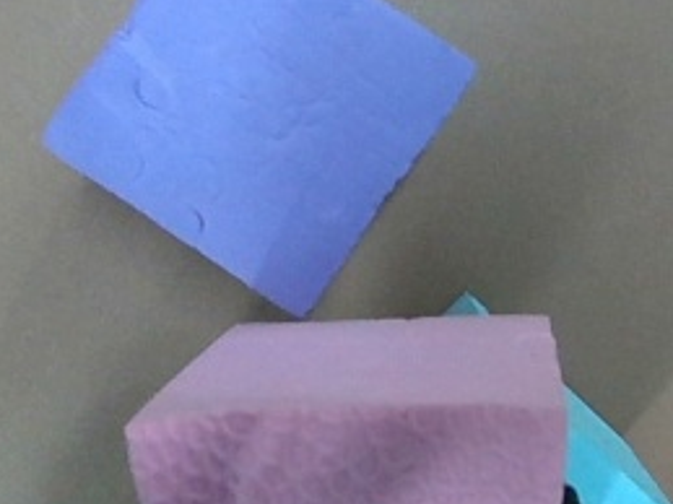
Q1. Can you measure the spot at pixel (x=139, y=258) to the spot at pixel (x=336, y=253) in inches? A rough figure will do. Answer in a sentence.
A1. Between the spot at pixel (x=139, y=258) and the spot at pixel (x=336, y=253), the distance is 3 inches.

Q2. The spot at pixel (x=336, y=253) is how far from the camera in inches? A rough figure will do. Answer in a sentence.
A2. The distance between the lens and the spot at pixel (x=336, y=253) is 8 inches.

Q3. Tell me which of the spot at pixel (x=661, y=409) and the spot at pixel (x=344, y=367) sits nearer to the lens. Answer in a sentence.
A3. Of the spot at pixel (x=661, y=409) and the spot at pixel (x=344, y=367), the lower depth value goes to the spot at pixel (x=344, y=367).

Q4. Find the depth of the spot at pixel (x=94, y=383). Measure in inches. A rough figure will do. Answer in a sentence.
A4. Judging by eye, the spot at pixel (x=94, y=383) is 10 inches from the camera.

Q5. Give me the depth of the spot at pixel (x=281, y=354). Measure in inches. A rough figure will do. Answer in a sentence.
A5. In this image, the depth of the spot at pixel (x=281, y=354) is roughly 7 inches.

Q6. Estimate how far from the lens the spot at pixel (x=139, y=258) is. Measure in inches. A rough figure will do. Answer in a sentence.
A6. The camera sees the spot at pixel (x=139, y=258) at a depth of 10 inches.

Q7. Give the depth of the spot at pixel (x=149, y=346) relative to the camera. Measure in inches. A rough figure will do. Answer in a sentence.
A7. The spot at pixel (x=149, y=346) sits 10 inches from the camera.

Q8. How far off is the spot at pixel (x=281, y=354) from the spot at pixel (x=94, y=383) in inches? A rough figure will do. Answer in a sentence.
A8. The spot at pixel (x=94, y=383) and the spot at pixel (x=281, y=354) sit about 4 inches from each other.

